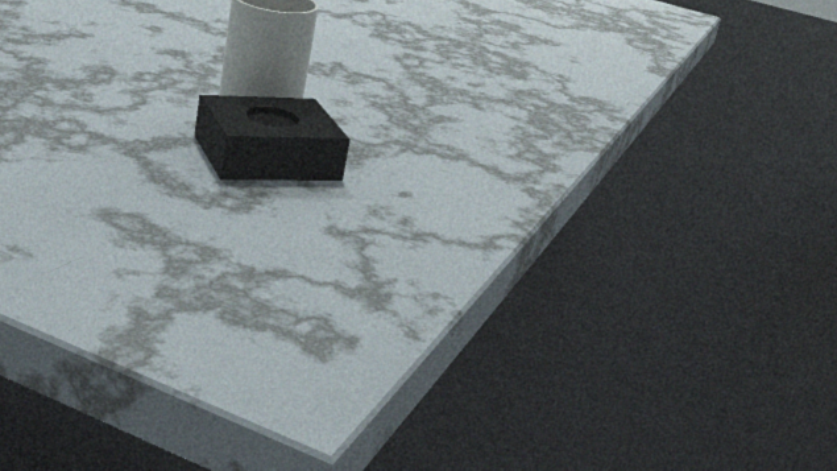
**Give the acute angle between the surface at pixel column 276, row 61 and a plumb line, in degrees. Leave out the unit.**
0

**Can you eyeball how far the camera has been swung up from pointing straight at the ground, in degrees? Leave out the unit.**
65

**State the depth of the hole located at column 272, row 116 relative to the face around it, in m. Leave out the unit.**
0.004

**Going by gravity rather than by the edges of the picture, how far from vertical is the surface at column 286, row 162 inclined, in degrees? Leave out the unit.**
0

